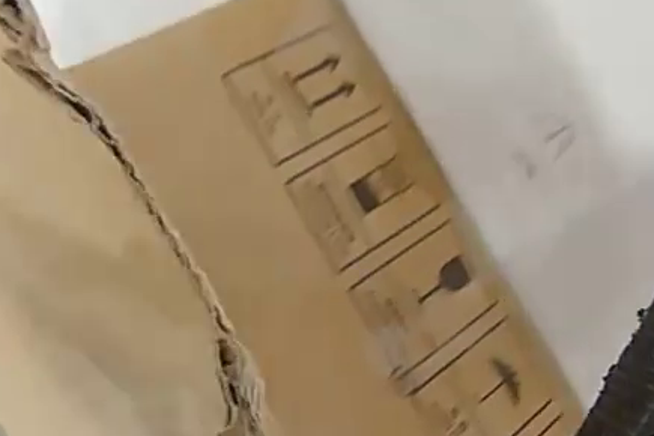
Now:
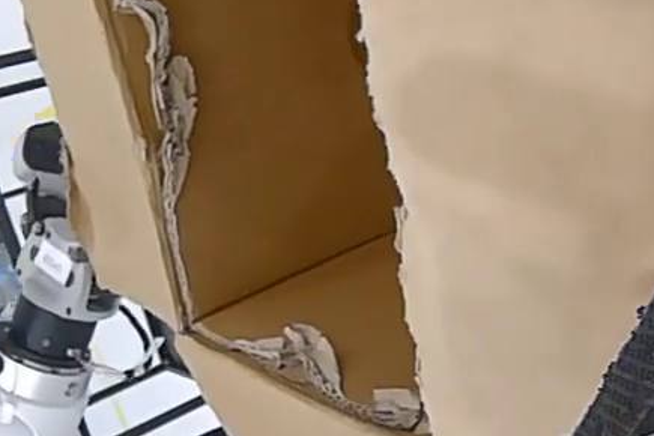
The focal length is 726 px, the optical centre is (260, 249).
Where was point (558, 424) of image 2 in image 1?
out of view
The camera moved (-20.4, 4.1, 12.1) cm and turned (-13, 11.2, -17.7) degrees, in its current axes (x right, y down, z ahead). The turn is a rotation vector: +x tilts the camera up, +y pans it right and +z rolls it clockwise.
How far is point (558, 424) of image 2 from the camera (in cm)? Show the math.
In image 1: out of view, so can't triangulate
Depth ≈ 17.2 cm
